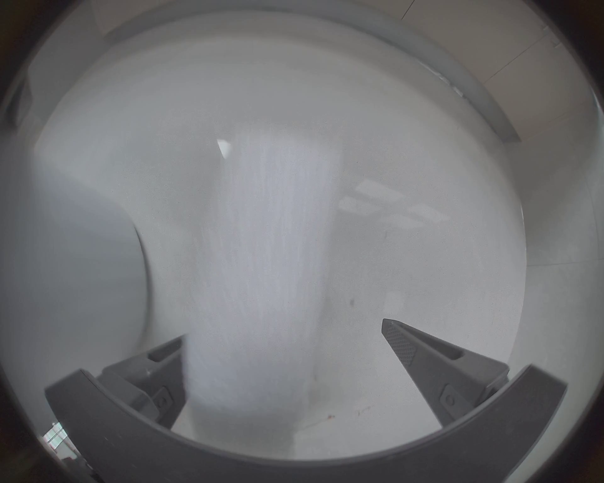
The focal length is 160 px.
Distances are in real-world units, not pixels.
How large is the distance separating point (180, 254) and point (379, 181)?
21.9 cm

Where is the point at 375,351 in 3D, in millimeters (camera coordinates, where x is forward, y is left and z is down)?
(145, -79, 118)

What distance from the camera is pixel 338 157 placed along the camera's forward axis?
0.538 ft

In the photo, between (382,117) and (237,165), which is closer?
(237,165)

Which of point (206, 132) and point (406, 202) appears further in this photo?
point (406, 202)

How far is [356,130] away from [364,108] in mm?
56

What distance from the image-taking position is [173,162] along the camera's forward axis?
5.15 inches

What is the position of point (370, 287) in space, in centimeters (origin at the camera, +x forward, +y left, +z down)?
(15.2, -6.9, 4.6)

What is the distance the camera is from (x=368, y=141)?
0.176 metres

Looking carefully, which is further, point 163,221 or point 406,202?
point 406,202

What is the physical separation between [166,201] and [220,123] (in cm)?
10.2

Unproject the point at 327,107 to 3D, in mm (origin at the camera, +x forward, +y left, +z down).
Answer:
(172, -33, -172)

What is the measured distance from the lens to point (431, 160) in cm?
19.9

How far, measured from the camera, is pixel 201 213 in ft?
0.435

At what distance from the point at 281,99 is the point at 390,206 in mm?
186

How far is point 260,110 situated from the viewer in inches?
6.09

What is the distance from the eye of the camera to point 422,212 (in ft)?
0.585

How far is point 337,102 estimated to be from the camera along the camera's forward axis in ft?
0.581

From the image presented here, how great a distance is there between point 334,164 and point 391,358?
8.97 inches

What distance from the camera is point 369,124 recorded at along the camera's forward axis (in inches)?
7.13

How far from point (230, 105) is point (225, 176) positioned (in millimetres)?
101
